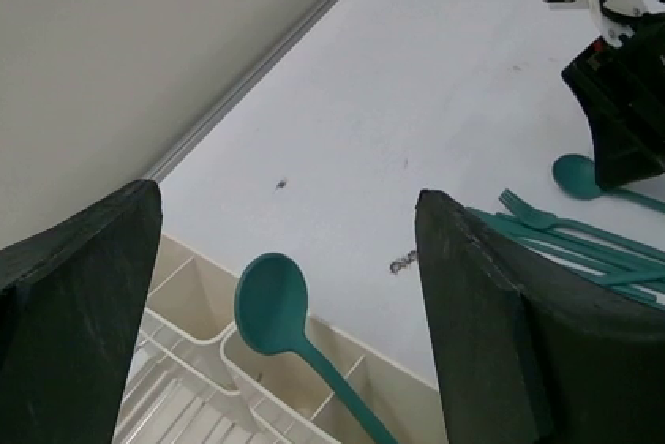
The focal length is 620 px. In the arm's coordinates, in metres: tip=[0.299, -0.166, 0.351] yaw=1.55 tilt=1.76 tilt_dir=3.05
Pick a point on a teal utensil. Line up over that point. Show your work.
Teal utensil: pixel (272, 299)
Where the gripper would land: below the picture
Error right in the picture ≈ -0.050 m
Error up in the picture ≈ 0.063 m
Picture right, in the arm's axes = (cos(yaw), sin(yaw)) = (cos(1.55), sin(1.55)) = (0.021, 1.000)
Picture up, in the arm's axes = (-sin(yaw), cos(yaw)) = (-1.000, 0.021)
Move = error right × picture right + error up × picture up = -0.050 × (0.021, 1.000) + 0.063 × (-1.000, 0.021) = (-0.064, -0.049) m
Target = tip + move = (0.299, -0.166) + (-0.064, -0.049) = (0.235, -0.215) m
Length of the move = √((-0.064)² + (-0.049)²) = 0.081 m
Already lined up (within 0.02 m)? 0.081 ≥ 0.02, so no
